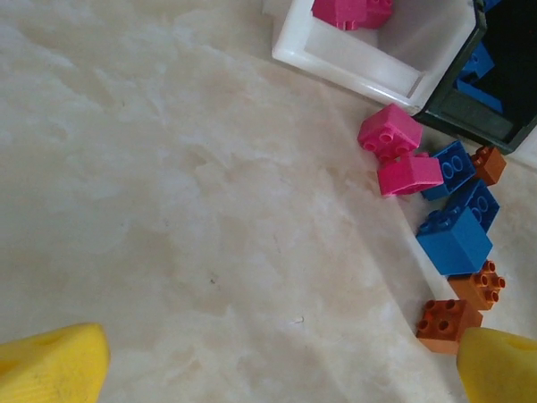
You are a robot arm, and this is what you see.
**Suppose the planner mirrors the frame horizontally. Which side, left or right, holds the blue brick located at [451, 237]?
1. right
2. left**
2

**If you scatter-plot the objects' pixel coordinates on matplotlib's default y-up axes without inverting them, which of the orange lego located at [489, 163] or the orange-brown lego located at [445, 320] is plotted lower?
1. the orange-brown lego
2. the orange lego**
2

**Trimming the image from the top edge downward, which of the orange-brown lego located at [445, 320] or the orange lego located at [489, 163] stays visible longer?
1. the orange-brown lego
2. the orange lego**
1

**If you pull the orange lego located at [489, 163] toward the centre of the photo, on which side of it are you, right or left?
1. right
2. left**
2

